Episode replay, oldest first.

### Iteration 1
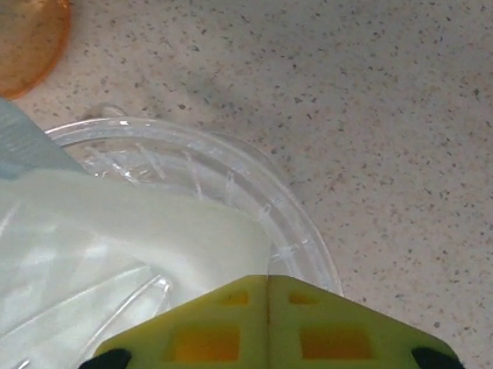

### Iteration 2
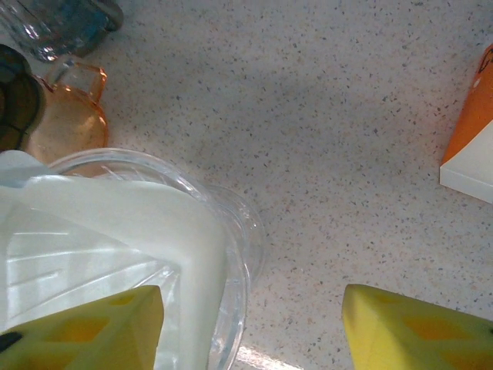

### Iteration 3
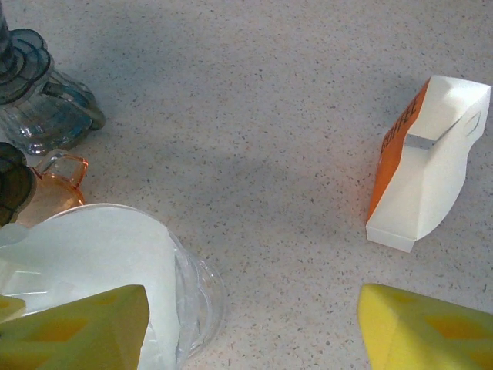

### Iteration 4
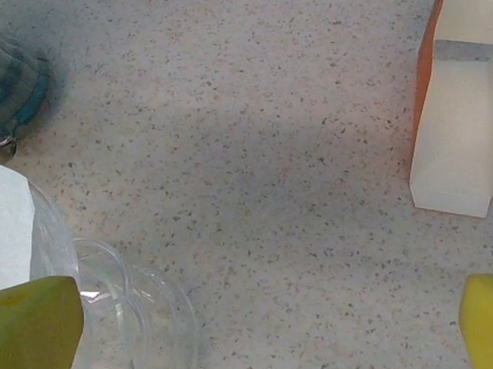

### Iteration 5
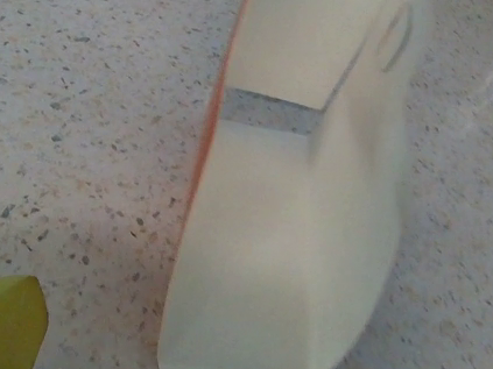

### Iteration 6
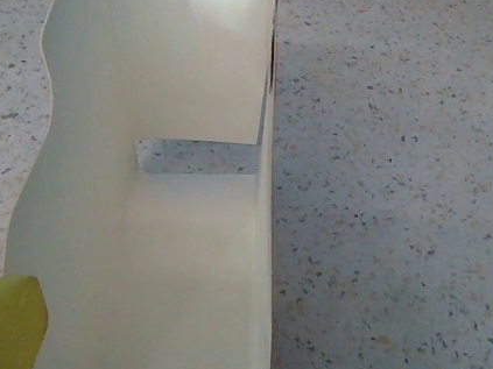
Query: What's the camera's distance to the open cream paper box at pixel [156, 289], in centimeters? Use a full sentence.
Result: The camera sees the open cream paper box at pixel [156, 289] at a depth of 16.8 cm.
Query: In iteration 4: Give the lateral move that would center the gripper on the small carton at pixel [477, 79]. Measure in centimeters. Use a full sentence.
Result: Compared with the fingertips, the small carton at pixel [477, 79] sits off to the side by 16.1 cm right.
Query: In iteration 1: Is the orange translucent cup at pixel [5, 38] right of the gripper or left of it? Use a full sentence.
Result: Measured against the claw, the orange translucent cup at pixel [5, 38] lies left.
